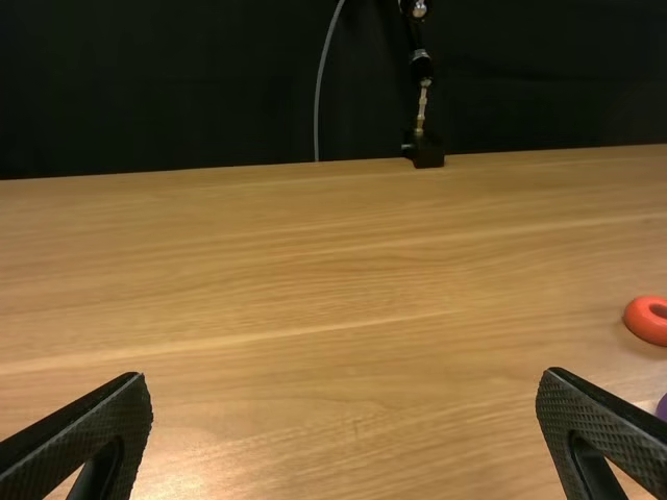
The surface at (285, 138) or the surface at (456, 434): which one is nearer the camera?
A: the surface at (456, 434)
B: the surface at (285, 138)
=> A
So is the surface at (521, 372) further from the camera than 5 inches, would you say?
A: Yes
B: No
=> A
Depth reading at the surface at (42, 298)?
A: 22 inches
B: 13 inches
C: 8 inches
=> B
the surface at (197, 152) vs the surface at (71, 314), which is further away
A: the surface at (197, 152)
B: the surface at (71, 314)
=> A
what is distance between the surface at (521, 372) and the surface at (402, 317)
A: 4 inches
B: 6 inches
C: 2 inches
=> A
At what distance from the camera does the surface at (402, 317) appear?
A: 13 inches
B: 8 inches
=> A
